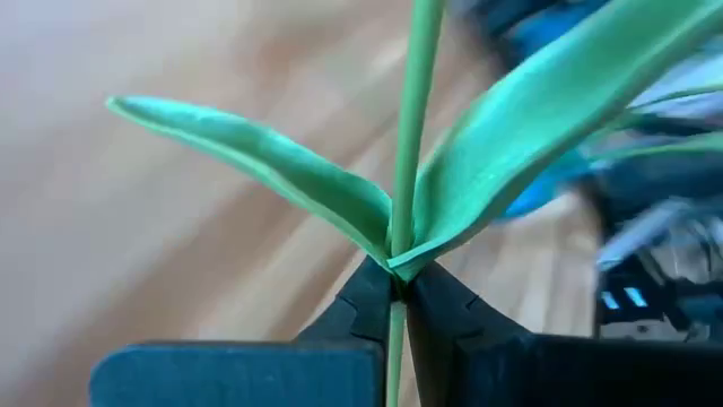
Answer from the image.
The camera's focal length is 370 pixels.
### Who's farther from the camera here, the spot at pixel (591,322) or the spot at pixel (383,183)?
spot at pixel (591,322)

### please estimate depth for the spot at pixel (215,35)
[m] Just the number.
0.240

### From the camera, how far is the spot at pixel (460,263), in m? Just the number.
0.333

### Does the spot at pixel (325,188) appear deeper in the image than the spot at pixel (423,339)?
Yes.

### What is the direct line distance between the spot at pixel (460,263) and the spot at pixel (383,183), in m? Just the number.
0.106

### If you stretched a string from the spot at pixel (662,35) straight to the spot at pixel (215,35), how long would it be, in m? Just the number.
0.241

